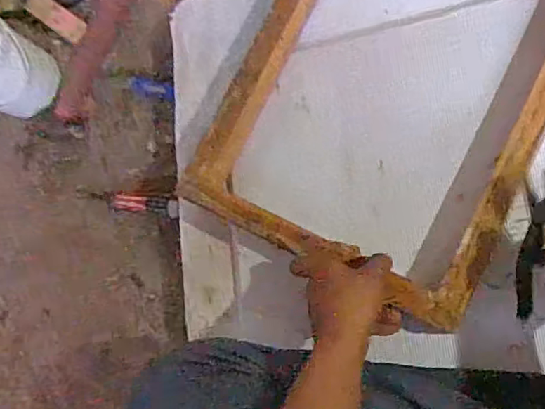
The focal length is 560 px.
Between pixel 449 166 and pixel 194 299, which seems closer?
pixel 449 166

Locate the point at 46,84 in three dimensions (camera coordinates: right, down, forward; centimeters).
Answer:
(-29.3, -16.2, 84.1)

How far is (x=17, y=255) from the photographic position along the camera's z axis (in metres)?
0.849

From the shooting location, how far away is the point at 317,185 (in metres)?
0.667

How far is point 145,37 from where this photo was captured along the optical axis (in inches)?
33.52

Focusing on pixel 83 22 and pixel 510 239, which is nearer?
pixel 510 239

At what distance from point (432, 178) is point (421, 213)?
0.145 ft

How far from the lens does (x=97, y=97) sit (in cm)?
85.3

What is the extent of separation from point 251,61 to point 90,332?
0.405 m

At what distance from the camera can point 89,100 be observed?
85.6 centimetres

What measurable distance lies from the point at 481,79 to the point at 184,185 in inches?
14.83

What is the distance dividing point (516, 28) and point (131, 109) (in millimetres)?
528

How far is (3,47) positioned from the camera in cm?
78.8

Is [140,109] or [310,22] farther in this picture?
[140,109]

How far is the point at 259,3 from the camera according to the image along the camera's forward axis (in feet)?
2.447

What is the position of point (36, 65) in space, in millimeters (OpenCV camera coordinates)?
(-300, -183, 827)

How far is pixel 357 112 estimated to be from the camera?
66.1cm

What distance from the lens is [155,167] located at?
817 millimetres

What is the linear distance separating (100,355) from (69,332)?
0.067 meters

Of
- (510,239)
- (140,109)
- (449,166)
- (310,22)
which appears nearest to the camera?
(510,239)

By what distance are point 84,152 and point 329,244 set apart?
0.418 meters

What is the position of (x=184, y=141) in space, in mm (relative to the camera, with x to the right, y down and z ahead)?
(-101, -78, 742)

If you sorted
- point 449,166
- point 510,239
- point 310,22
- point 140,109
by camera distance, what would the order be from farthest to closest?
point 140,109
point 310,22
point 449,166
point 510,239
